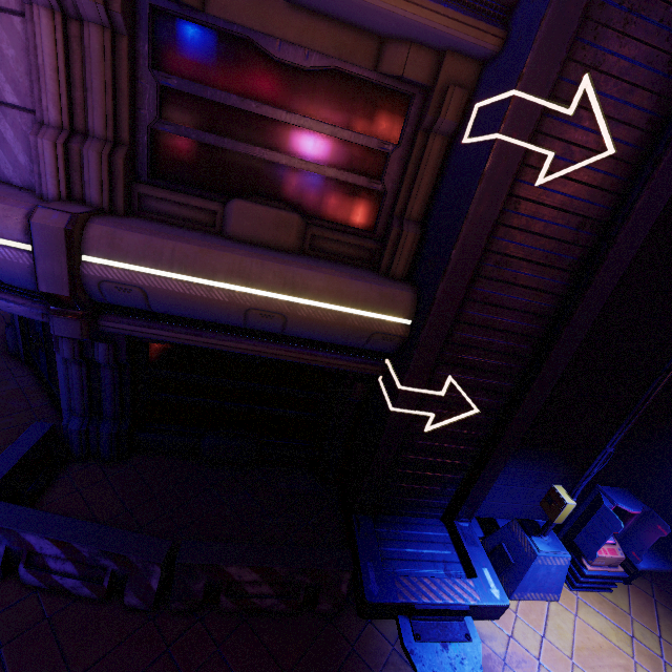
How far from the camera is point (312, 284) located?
479 centimetres

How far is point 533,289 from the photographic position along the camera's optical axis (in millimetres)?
4887

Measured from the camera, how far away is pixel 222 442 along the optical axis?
6918mm

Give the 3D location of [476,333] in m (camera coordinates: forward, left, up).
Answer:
(5.11, -2.13, 0.04)

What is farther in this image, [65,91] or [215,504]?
[215,504]

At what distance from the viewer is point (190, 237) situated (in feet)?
15.1

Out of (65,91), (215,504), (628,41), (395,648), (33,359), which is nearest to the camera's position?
(628,41)

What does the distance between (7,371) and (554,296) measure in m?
11.5

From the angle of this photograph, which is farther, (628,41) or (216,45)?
(216,45)

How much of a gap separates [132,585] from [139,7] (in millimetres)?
7380

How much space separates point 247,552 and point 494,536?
4900 millimetres

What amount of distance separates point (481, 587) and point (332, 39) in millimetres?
8573

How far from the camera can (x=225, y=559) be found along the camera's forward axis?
465 cm

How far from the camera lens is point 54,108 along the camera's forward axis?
13.7ft

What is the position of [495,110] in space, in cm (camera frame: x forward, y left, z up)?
(391, -185, 262)

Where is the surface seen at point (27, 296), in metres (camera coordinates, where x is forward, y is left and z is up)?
(4.86, 4.45, 0.57)

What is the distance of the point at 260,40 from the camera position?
4.36 meters

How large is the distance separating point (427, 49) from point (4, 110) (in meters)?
5.64

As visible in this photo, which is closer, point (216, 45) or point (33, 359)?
point (216, 45)

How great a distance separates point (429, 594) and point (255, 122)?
767 centimetres

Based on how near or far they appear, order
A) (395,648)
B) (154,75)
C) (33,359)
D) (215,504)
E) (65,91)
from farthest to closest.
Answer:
1. (33,359)
2. (215,504)
3. (395,648)
4. (154,75)
5. (65,91)

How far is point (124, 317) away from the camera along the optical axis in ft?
16.6

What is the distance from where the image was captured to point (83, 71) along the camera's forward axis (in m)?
4.16
